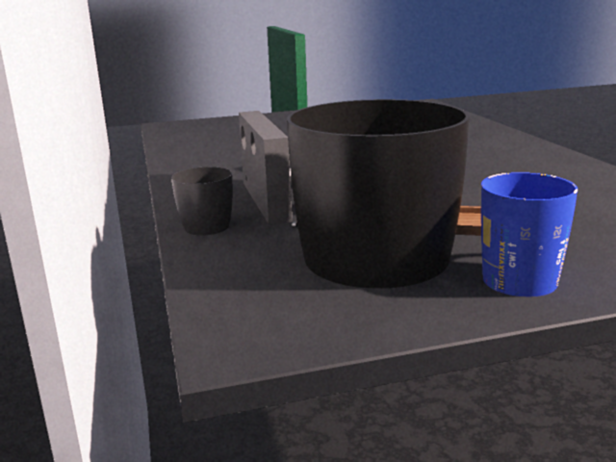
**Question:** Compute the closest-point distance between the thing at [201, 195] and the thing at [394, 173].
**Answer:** 10.9 cm

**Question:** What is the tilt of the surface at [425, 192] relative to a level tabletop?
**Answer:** 87 degrees

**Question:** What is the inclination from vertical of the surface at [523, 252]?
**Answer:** 5 degrees

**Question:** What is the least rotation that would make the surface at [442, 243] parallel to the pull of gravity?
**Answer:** 8 degrees

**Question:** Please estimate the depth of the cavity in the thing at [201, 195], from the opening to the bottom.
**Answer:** 6.9 cm

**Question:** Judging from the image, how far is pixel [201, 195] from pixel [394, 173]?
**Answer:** 28.3 cm

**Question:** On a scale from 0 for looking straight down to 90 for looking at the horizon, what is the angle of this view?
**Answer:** 69 degrees

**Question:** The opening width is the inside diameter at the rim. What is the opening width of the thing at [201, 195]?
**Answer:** 7.5 cm

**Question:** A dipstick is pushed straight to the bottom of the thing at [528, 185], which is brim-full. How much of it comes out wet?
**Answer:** 10.0 cm

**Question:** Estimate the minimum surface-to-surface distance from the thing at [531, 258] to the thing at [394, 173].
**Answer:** 2.2 cm

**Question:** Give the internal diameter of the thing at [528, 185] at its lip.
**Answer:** 8.6 cm

